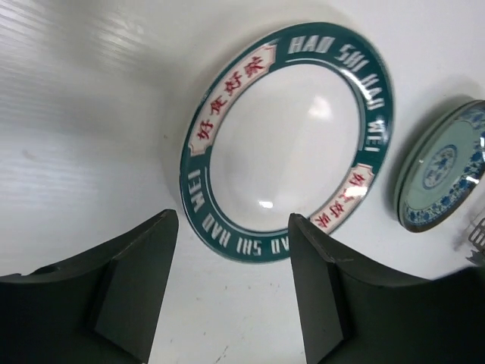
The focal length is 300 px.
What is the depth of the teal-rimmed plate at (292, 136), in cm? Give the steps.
True span ≈ 17.2 cm
Edges: (228, 257), (344, 27)
Span in the image = √((344 − 228)² + (257 − 27)²) = 258 px
Distance from the camera = focal length × true span / span in the image = 300 × 17.2 / 258 = 20.0 cm
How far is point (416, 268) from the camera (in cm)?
43.5
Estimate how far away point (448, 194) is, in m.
0.354
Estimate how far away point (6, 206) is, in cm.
15.7
